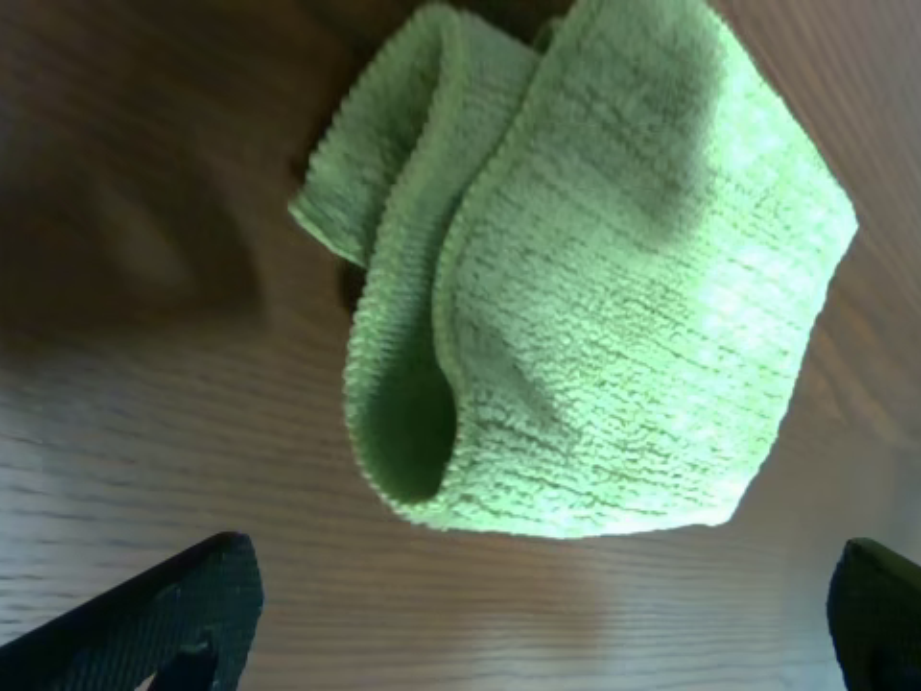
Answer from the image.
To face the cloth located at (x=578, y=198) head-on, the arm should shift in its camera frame up.
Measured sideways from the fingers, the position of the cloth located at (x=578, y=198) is 0.009 metres to the right.
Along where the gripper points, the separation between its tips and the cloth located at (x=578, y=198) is 0.059 metres.
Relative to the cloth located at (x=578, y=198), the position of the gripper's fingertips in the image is lower.
